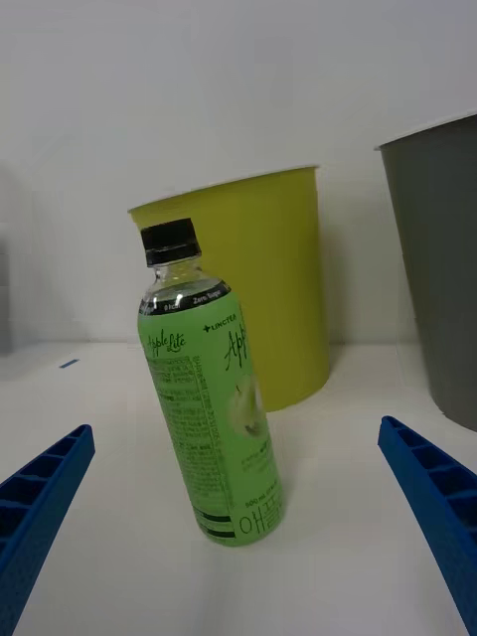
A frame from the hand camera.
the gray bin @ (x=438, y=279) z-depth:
0.28 metres
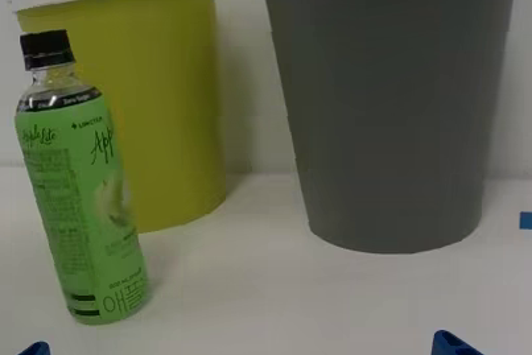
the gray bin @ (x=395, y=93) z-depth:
0.37 metres
